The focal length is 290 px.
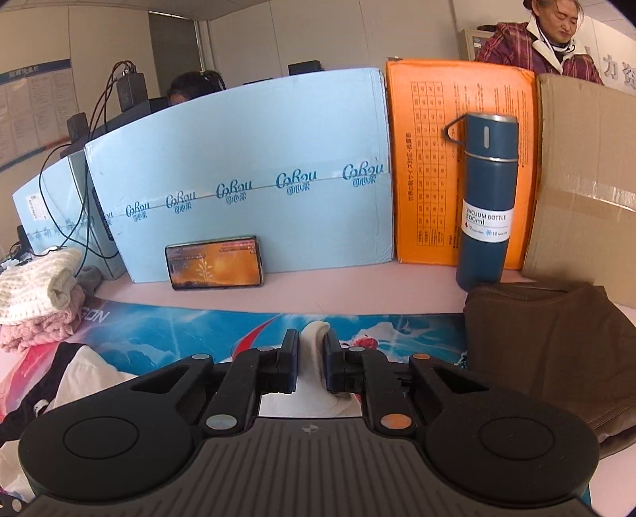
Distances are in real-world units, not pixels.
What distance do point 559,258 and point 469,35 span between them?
3.637 metres

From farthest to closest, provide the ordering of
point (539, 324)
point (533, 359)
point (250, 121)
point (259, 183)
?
point (259, 183) > point (250, 121) > point (539, 324) > point (533, 359)

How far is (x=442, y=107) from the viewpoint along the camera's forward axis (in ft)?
0.982

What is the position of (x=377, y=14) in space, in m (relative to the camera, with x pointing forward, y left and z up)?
(2.671, -0.884, 3.160)

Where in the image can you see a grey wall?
(99, 48)

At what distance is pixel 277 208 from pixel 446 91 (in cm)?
27.2

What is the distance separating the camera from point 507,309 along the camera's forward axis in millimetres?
255

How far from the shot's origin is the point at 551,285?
0.276 meters

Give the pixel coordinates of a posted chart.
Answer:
(36, 103)

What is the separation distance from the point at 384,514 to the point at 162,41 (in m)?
4.076

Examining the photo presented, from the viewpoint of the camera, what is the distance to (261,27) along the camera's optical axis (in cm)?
307.2

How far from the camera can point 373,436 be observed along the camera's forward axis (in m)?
0.052

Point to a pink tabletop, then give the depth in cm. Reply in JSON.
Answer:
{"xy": [358, 294], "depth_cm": 38.1}

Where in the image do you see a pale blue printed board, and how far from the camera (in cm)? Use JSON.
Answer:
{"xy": [239, 175], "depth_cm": 37.9}

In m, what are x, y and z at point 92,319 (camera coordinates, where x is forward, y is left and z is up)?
(0.411, 0.375, -0.095)

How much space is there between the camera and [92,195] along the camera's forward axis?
453 millimetres

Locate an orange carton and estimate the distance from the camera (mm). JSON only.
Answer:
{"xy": [429, 167], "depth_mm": 346}

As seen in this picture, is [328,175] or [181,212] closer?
[328,175]

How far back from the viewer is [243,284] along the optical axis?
0.433 meters

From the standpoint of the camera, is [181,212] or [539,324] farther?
[181,212]

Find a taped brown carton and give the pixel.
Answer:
(588, 191)

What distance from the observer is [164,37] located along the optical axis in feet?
8.244

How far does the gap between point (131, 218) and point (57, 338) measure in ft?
0.824
